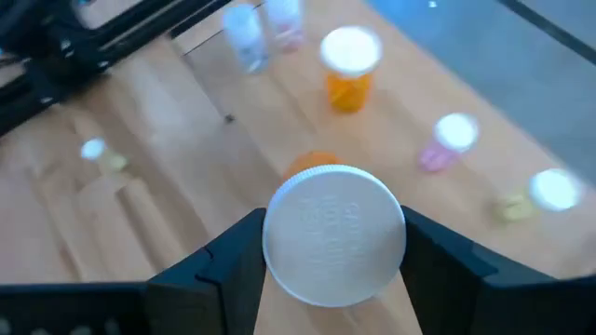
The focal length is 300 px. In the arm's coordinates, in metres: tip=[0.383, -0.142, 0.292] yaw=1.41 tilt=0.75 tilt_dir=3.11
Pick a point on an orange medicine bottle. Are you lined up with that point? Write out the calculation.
Orange medicine bottle: at (334, 234)
Going straight down, the gripper lands at: (333, 220)
Gap right in the image ≈ 0.001 m
Gap up in the image ≈ -0.008 m
Image right, in the arm's axes = (cos(yaw), sin(yaw)) = (cos(1.41), sin(1.41)) = (0.160, 0.987)
Image up, in the arm's axes = (-sin(yaw), cos(yaw)) = (-0.987, 0.160)
Move = gap right · image right + gap up · image up = 0.001 · (0.160, 0.987) + (-0.008) · (-0.987, 0.160) = (0.008, 0.000) m
Target = tip + move = (0.383, -0.142) + (0.008, 0.000) = (0.391, -0.142) m
Length of the move = √(0.008² + 0.000²) = 0.008 m
Lined up (within 0.02 m)? 0.008 < 0.02, so yes
